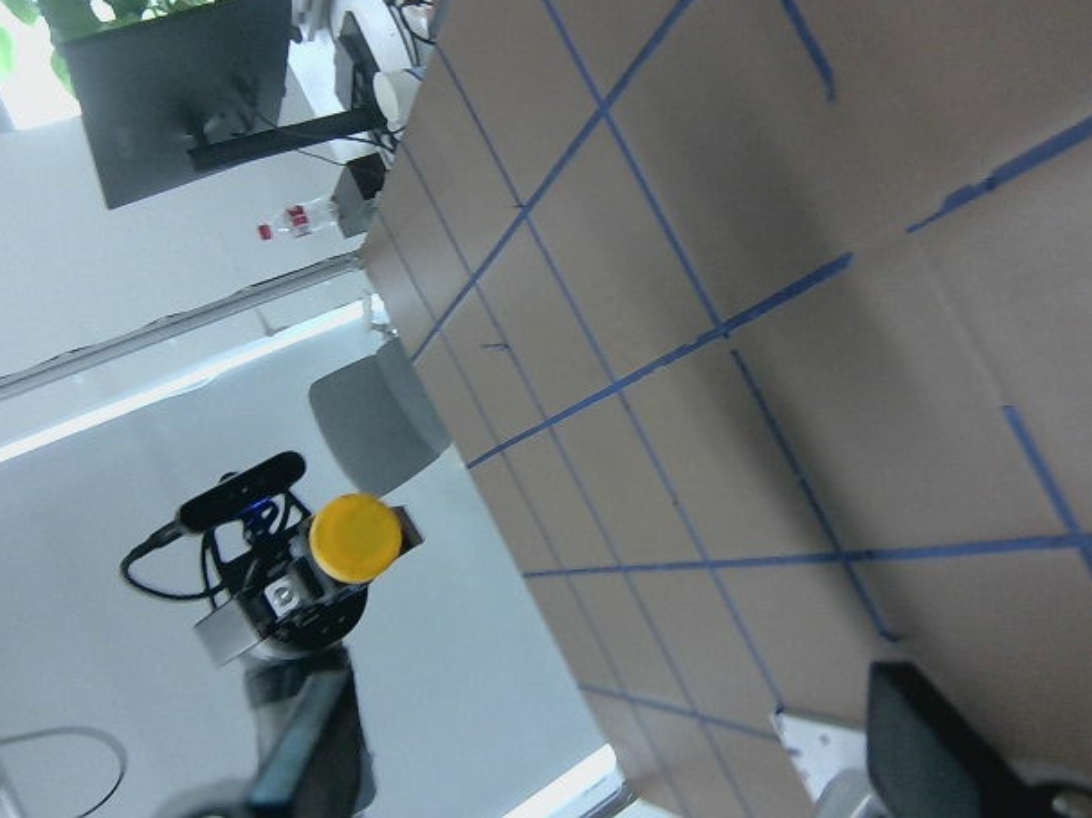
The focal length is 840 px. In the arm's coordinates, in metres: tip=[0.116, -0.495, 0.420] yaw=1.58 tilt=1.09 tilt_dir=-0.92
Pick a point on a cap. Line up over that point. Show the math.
Cap: at (355, 534)
Where the gripper would land: right of the picture
Error right in the picture ~ -0.213 m
Error up in the picture ~ -0.164 m
Picture right, in the arm's axes = (cos(yaw), sin(yaw)) = (cos(1.58), sin(1.58)) = (-0.009, 1.000)
Picture up, in the arm's axes = (-sin(yaw), cos(yaw)) = (-1.000, -0.009)
Move = error right * picture right + error up * picture up = -0.213 * (-0.009, 1.000) + (-0.164) * (-1.000, -0.009) = (0.166, -0.212) m
New position = tip + move = (0.116, -0.495) + (0.166, -0.212) = (0.282, -0.707) m
Length of the move = sqrt(0.166**2 + (-0.212)**2) = 0.269 m
Already lined up (within 0.02 m)? 0.269 >= 0.02, so no
